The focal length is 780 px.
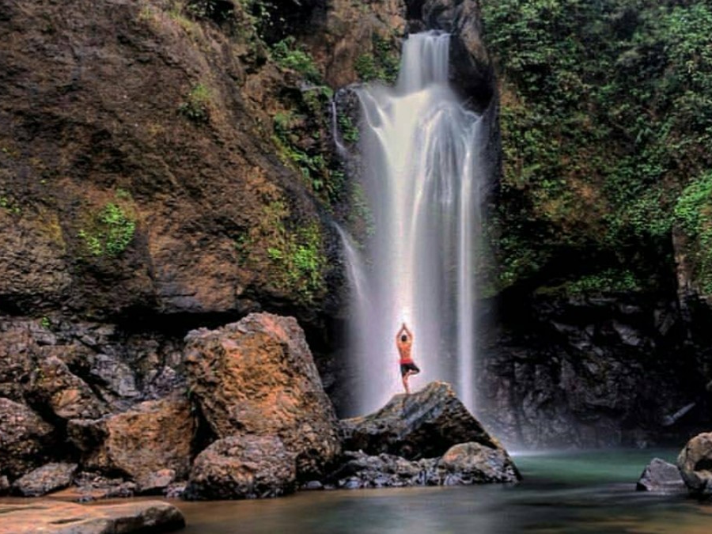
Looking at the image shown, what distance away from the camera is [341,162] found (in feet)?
65.9

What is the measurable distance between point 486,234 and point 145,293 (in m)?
8.35

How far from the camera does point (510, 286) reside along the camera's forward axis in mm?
18605

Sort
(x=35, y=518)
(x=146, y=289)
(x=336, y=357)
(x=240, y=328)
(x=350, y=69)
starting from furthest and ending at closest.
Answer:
(x=350, y=69) → (x=336, y=357) → (x=146, y=289) → (x=240, y=328) → (x=35, y=518)

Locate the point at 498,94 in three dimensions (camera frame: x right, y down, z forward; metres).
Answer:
(3.67, -4.43, 19.89)

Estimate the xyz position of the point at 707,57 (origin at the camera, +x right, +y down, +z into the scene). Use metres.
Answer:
(8.53, -5.09, 18.65)

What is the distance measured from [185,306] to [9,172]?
418 centimetres

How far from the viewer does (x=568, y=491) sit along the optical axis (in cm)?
1034

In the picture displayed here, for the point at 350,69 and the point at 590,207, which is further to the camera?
the point at 350,69

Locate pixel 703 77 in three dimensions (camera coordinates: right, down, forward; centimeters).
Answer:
(834, -456, 1846)

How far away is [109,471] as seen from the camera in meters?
10.9

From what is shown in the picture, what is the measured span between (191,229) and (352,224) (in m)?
4.70

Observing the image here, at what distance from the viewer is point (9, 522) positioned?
675 centimetres

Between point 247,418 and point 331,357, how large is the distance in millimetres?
6998

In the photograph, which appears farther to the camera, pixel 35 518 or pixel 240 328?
pixel 240 328

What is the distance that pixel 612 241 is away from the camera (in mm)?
17946

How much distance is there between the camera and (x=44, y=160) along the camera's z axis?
15462 mm

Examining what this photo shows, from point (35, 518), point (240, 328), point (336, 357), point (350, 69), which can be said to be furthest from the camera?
point (350, 69)

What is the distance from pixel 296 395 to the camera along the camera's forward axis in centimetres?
1178

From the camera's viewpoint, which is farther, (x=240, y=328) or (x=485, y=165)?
(x=485, y=165)

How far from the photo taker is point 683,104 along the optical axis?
18.2 m

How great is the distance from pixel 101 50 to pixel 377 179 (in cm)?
728

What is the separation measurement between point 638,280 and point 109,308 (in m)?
11.6
